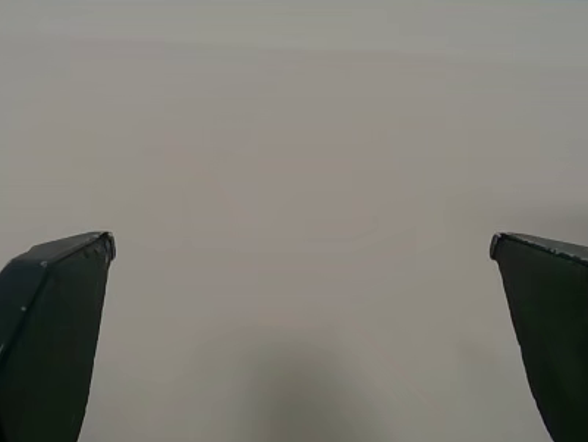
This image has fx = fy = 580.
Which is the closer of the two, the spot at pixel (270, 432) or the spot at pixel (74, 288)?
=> spot at pixel (74, 288)
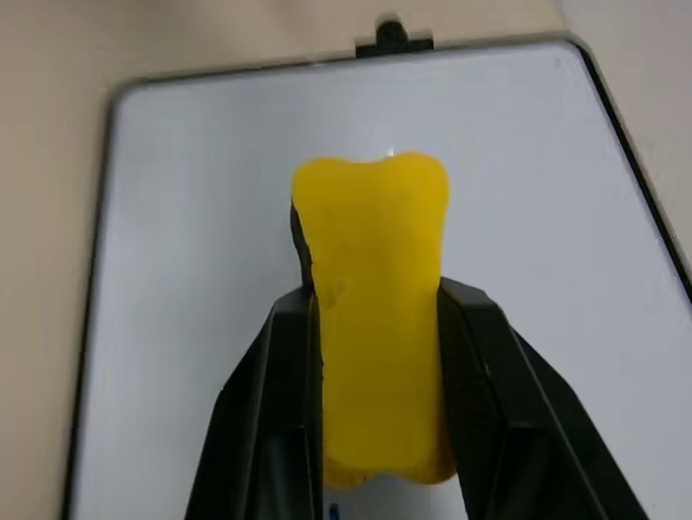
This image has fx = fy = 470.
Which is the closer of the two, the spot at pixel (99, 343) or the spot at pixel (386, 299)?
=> spot at pixel (386, 299)
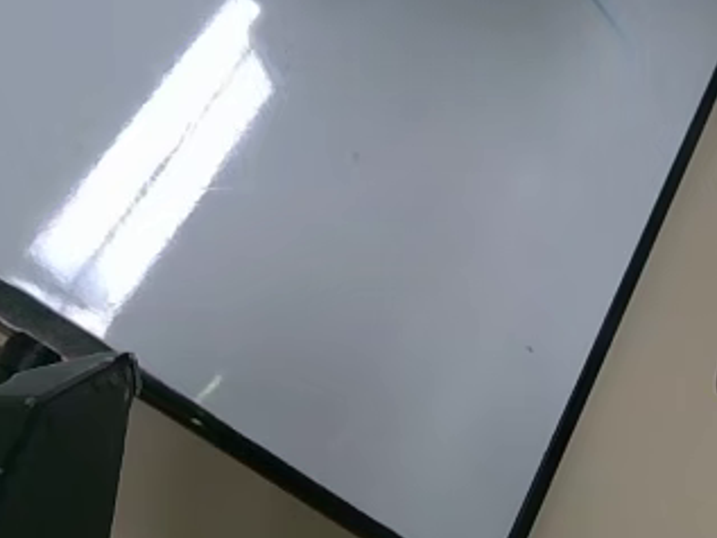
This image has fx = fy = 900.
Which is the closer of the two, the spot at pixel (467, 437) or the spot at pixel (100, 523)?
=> spot at pixel (100, 523)
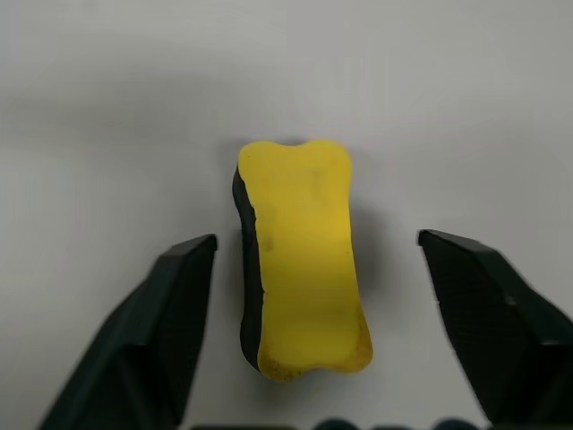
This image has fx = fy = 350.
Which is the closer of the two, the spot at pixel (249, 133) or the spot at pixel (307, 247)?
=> spot at pixel (307, 247)
